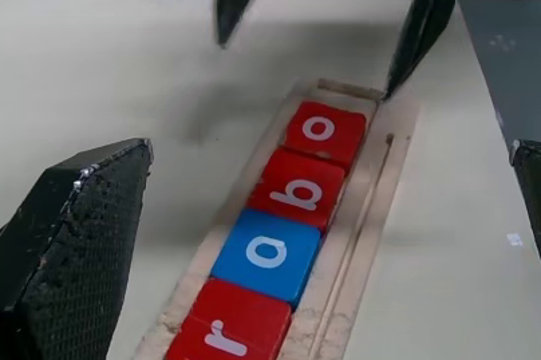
Q: Tell me if the blue block at x=267, y=254 would slide into a 2 centimetres opening without touching the sides.
A: No.
Q: From this vantage point, how far off is the blue block at x=267, y=254? [cm] Digits only.
A: 18.6
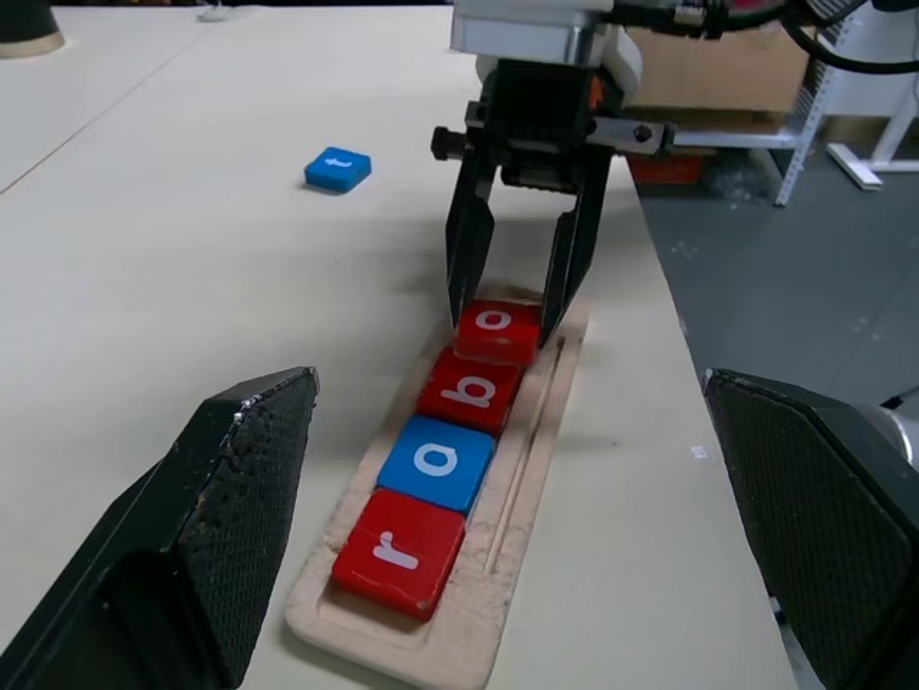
Q: From this vantage point, how far off is the blue block at x=438, y=460? [cm] Digits only.
A: 18.7
